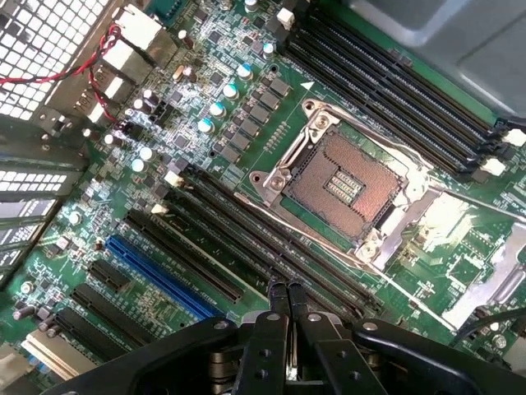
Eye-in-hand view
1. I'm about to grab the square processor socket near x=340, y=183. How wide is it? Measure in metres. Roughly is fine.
0.06m
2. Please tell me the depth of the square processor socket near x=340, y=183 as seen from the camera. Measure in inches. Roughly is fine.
8in
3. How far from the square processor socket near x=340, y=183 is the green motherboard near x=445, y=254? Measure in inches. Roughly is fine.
3in
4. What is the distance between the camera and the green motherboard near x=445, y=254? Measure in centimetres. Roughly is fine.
20cm
